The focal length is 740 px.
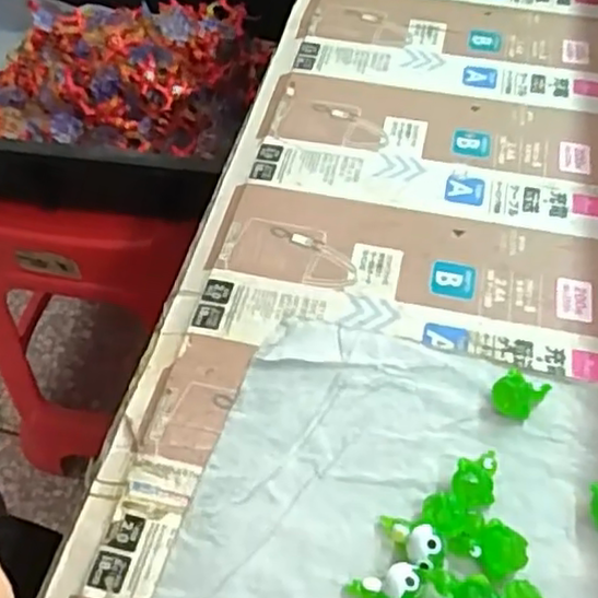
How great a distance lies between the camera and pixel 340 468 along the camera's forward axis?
0.29 meters

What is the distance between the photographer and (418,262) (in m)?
0.35

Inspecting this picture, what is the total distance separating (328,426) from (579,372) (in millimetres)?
110

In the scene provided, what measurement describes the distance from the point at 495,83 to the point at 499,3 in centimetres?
8.8

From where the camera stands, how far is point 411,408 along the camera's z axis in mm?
309

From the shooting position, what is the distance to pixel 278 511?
11.20 inches

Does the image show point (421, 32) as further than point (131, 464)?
Yes

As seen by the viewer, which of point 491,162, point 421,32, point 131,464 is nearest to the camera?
point 131,464

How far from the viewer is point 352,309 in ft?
1.11

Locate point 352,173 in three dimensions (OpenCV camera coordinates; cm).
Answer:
(2.8, -6.7, 39.0)

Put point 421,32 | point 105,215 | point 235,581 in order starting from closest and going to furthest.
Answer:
1. point 235,581
2. point 421,32
3. point 105,215

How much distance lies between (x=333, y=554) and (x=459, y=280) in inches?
5.48

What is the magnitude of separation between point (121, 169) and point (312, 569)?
468 mm

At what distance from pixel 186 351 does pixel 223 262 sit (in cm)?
5.2

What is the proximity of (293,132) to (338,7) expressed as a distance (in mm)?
123

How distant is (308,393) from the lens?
31.3cm

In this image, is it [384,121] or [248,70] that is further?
[248,70]

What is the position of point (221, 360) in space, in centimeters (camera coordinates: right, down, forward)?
(-3.4, 2.6, 32.6)

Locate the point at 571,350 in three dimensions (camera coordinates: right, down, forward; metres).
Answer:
(0.118, 0.022, 0.323)

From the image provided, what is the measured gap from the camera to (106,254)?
0.74m

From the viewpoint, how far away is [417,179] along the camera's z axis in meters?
0.39

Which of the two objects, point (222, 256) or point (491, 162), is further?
point (491, 162)

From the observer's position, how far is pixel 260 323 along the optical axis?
33.7cm
